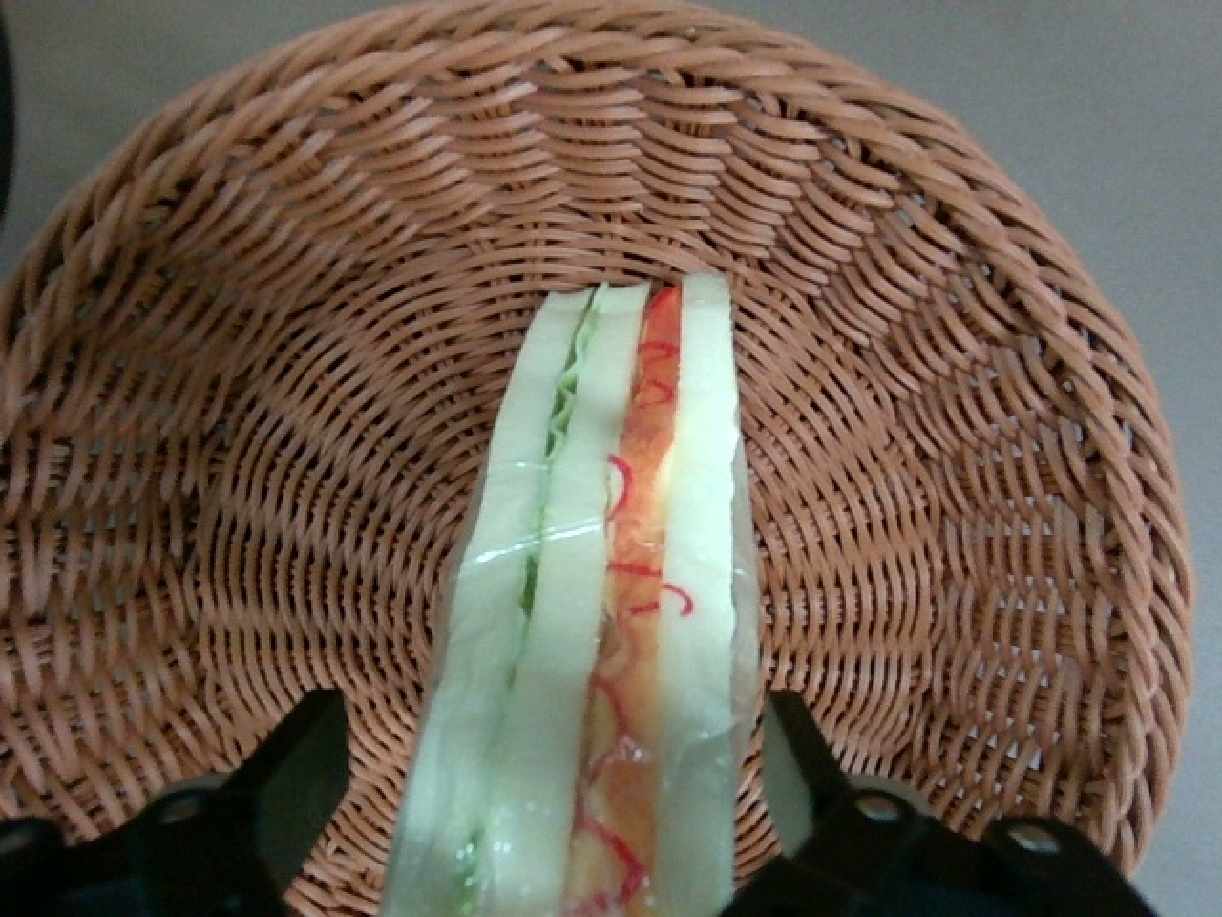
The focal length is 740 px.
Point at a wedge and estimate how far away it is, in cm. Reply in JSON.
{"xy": [564, 776], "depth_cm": 11.1}
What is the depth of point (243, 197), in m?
0.168
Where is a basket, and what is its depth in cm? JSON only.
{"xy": [230, 442], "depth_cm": 20.6}
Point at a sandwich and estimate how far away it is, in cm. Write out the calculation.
Pixel: (600, 629)
Endpoints: (456, 583), (757, 623)
Span in pixels = √((757 − 456)² + (623 − 583)²) = 304 px
True span ≈ 5.5 cm
Depth = focal length × true span ÷ span in pixels = 740 × 5.5 ÷ 304 = 13.4 cm
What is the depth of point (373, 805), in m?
0.221
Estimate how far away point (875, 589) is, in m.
0.209
